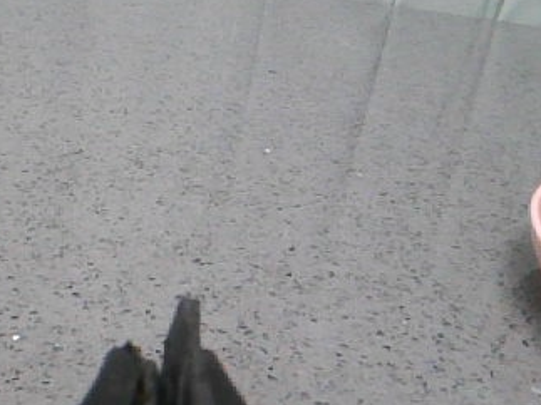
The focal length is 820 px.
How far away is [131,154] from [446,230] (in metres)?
0.14

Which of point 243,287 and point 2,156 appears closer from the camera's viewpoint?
point 243,287

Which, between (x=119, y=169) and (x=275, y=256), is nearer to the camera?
(x=275, y=256)

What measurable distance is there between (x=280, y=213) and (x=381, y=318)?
0.247ft

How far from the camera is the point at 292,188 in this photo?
367mm

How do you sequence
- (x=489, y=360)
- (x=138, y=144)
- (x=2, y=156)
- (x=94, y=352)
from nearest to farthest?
1. (x=94, y=352)
2. (x=489, y=360)
3. (x=2, y=156)
4. (x=138, y=144)

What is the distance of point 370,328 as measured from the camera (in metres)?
0.28

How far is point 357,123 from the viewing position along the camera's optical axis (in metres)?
0.46

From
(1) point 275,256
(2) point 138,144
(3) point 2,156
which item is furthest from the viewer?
(2) point 138,144

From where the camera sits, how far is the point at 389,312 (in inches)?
11.29

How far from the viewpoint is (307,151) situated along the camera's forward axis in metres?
0.41

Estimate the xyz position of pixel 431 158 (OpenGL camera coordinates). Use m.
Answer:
(0.081, 0.022, -0.431)

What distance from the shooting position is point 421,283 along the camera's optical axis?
309 millimetres

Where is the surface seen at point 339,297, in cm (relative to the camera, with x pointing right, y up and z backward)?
(2.4, -3.3, -29.0)

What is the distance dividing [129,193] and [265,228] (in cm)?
5.7

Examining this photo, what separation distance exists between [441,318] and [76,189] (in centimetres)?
14.8

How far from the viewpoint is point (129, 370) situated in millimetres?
109

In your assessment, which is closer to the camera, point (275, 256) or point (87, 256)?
point (87, 256)

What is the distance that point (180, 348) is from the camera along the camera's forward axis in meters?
0.12

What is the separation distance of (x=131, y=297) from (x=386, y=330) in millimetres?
85

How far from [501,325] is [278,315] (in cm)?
7.9

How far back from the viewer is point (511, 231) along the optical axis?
368 millimetres

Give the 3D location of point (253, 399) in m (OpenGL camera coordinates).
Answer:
(-0.005, -0.055, -0.231)
